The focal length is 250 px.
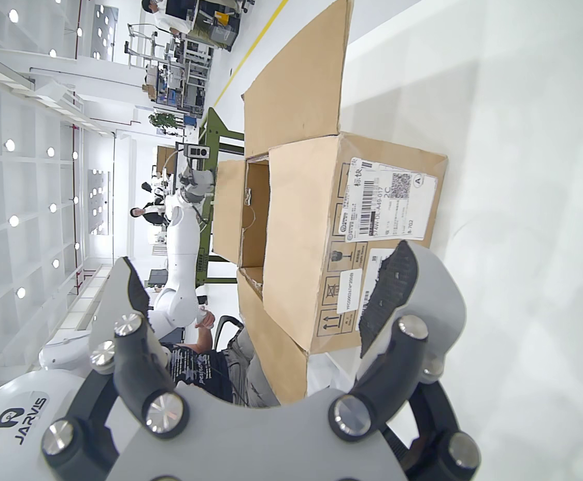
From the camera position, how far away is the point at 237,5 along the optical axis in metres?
3.152

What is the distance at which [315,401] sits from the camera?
61 millimetres

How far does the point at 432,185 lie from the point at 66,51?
26.444 ft

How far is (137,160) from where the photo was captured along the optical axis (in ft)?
19.038

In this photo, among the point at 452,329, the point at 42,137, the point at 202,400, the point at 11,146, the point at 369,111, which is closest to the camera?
the point at 202,400

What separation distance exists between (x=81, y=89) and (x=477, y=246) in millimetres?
7271

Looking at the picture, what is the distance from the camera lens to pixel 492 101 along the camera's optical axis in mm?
255

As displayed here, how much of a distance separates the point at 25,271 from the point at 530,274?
7.012 metres

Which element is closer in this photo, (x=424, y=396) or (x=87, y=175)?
(x=424, y=396)

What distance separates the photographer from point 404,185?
10.90 inches

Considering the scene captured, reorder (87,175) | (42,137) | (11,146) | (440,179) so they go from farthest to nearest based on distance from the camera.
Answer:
1. (87,175)
2. (42,137)
3. (11,146)
4. (440,179)

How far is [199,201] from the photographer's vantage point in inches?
26.04

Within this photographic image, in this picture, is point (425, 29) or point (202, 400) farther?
point (425, 29)

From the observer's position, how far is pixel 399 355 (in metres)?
0.069

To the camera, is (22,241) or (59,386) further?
(22,241)

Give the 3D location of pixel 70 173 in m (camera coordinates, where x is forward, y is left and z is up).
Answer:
(5.820, 5.888, 1.787)

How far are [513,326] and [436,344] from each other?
0.780ft

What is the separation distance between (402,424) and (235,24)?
189.11 inches

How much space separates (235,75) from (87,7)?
4.995 m

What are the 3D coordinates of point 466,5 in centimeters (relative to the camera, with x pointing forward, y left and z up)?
(26.8, -20.0, 26.7)

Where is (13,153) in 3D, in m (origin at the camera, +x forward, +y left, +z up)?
(4.015, 5.460, 1.728)

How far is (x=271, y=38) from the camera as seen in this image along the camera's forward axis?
94.79 inches

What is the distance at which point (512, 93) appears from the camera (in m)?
0.239
